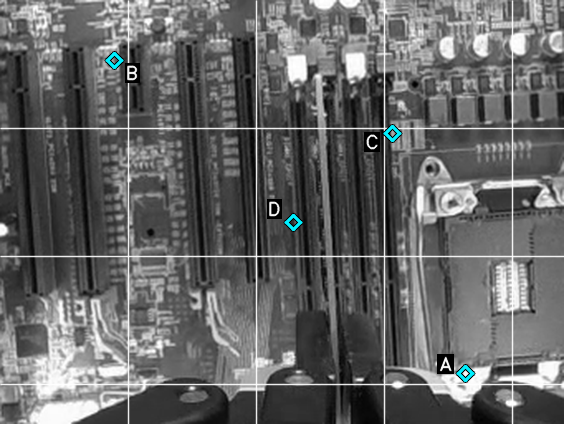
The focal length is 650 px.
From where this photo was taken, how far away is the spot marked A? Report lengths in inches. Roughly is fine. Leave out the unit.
10

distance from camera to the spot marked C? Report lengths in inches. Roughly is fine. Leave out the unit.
10

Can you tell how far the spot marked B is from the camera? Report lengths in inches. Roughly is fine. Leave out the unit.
10

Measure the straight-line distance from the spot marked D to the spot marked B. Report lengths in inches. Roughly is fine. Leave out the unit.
4

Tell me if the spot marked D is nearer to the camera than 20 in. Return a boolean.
True

